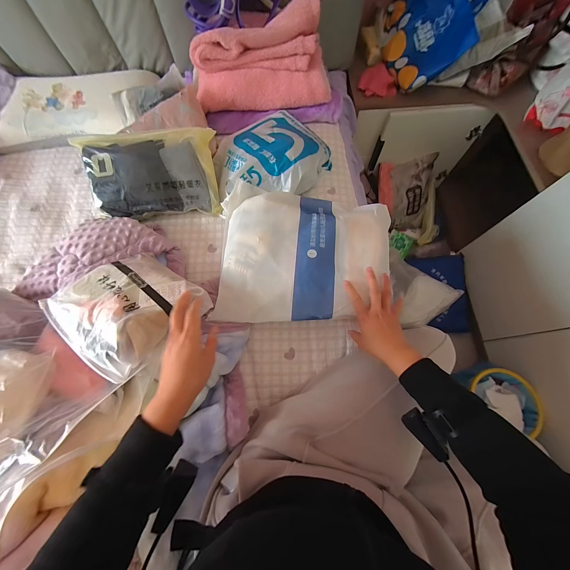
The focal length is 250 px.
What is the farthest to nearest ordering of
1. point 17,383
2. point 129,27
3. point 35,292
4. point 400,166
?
1. point 400,166
2. point 129,27
3. point 35,292
4. point 17,383

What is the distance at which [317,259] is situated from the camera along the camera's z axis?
499 millimetres

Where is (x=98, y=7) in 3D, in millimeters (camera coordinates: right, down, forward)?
(-507, -753, 666)

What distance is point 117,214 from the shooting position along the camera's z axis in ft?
1.974

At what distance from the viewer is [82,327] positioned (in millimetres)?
403

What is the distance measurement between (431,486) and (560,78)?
118.7cm

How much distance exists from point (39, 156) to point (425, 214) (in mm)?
1467

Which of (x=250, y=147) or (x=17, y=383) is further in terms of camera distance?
(x=250, y=147)

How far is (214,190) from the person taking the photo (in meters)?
0.615

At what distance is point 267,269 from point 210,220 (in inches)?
10.06

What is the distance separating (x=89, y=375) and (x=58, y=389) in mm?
80

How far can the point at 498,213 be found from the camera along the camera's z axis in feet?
3.143

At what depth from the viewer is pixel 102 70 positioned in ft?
2.615

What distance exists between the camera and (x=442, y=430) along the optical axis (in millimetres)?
346

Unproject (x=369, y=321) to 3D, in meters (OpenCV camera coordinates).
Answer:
(0.152, 0.066, 0.441)

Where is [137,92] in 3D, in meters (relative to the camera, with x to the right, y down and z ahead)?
(-0.385, -0.503, 0.641)

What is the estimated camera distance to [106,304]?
41.6cm

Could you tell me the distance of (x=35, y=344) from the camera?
1.471 feet

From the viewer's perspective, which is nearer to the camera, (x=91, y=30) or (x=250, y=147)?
(x=250, y=147)

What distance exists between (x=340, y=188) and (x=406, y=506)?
67.3 centimetres

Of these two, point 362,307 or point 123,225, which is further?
point 123,225

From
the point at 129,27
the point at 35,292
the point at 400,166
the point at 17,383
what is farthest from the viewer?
the point at 400,166

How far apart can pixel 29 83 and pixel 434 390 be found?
4.345 feet
